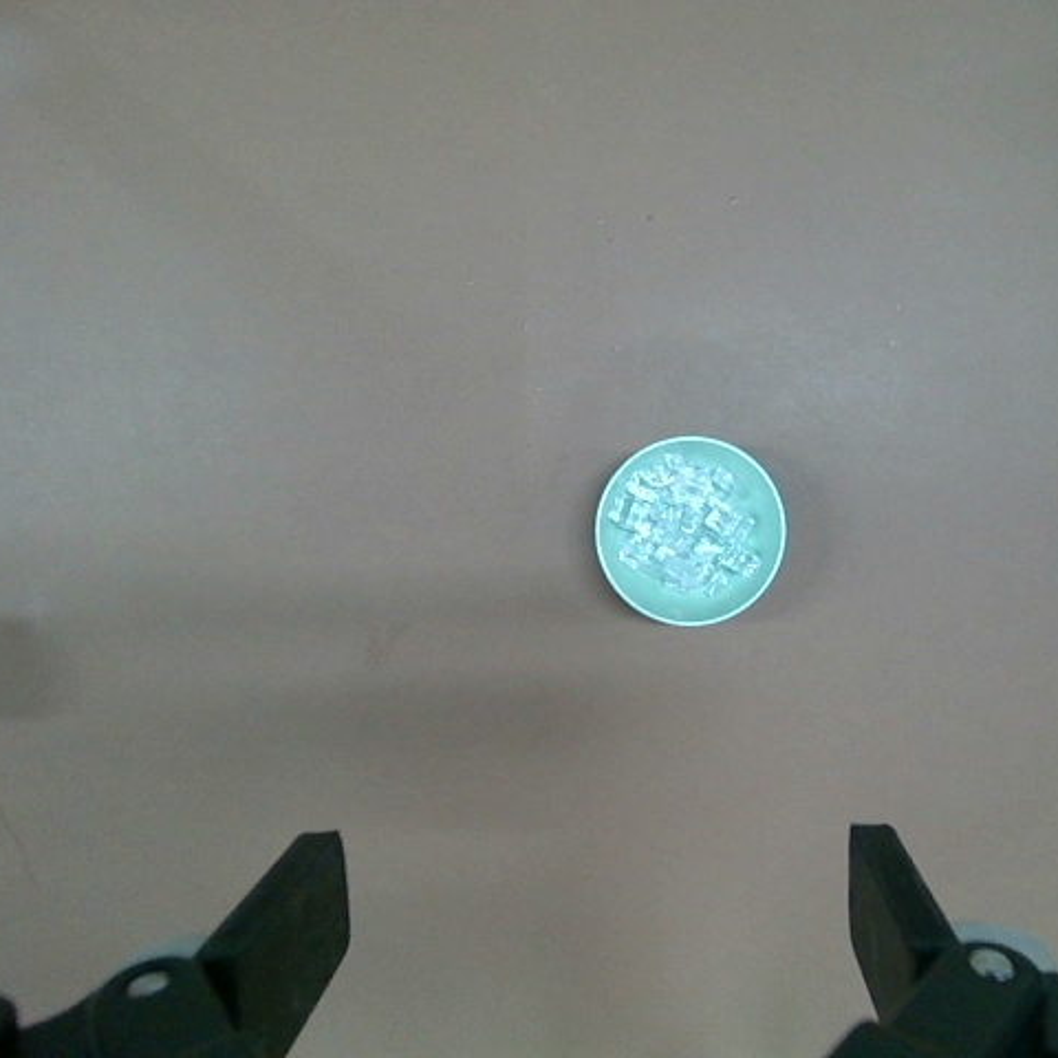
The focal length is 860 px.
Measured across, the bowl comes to fourteen centimetres.
